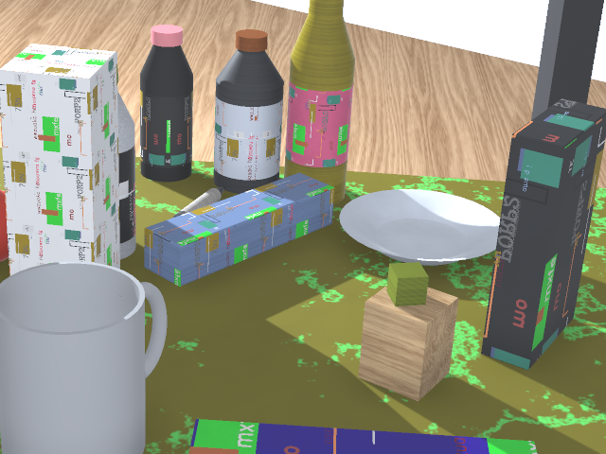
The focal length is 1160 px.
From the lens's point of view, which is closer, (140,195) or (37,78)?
(37,78)

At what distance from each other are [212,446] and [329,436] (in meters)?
0.077

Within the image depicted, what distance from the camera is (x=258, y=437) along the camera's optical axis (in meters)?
0.749

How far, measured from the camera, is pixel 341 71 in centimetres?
105.1

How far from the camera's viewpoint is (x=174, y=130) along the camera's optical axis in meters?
1.115

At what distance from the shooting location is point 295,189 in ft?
3.419

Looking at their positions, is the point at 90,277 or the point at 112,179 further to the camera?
the point at 112,179

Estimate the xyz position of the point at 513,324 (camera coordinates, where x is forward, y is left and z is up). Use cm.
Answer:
(85.1, -15.5, -7.2)

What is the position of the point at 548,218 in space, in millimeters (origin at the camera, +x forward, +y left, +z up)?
(806, -171, 6)

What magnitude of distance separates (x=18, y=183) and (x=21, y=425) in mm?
228

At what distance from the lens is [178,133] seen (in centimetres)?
111.8

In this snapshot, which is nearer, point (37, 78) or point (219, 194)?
point (37, 78)

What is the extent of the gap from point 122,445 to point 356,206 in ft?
1.367

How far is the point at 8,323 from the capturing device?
2.193 feet

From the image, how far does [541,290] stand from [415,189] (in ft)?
0.961

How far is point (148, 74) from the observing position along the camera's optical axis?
109.6cm

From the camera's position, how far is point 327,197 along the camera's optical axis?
1049 millimetres

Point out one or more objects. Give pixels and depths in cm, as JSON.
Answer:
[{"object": "block", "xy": [407, 342], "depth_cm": 80.1}, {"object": "mug", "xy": [76, 369], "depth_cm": 67.2}, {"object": "box", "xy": [543, 230], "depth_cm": 81.2}, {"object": "bottle", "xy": [166, 108], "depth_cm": 110.3}]
